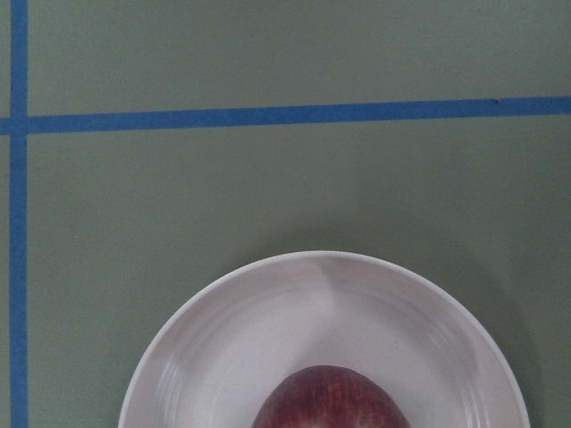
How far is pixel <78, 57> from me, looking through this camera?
About 9.3in.

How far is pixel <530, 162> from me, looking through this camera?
About 8.9in.

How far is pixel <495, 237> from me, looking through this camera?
About 8.9in.

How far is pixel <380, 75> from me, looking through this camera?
About 9.1in.

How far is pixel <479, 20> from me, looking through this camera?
About 9.0in.

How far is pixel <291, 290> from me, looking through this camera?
About 8.6in.

